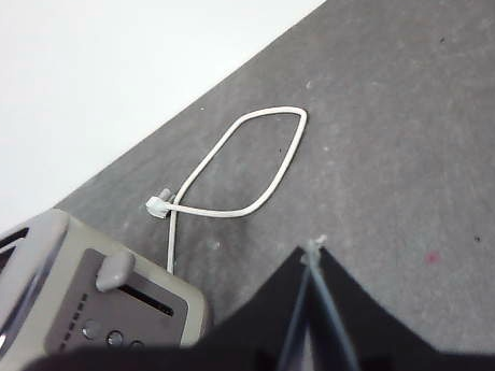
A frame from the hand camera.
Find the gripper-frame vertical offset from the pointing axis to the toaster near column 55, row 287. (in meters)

Move the gripper 0.133 meters down.

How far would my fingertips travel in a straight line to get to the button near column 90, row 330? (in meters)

I estimate 0.287 meters.

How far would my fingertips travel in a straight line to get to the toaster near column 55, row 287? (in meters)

I estimate 0.285 meters.

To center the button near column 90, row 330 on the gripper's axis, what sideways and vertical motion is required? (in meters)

You'd move 0.163 meters left and 0.167 meters down.

